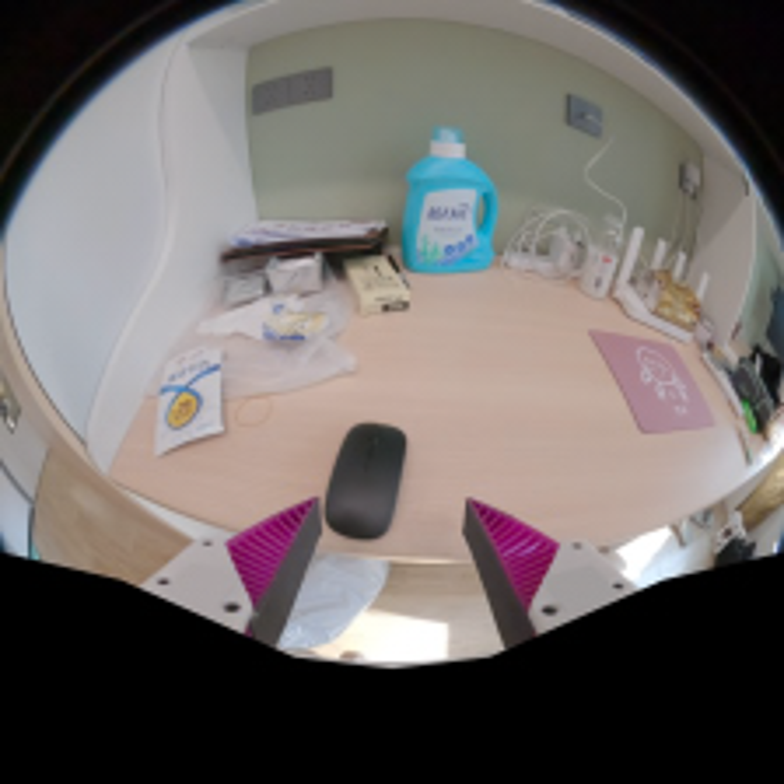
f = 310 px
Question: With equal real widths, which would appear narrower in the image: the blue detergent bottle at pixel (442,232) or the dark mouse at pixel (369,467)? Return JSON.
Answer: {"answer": "the blue detergent bottle"}

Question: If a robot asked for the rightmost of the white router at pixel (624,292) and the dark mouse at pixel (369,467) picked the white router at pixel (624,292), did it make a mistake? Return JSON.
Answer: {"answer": "no"}

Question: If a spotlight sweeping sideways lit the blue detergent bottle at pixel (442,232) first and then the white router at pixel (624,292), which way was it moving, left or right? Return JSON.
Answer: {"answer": "right"}

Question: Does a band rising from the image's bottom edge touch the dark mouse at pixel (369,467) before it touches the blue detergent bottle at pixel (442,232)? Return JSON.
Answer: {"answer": "yes"}

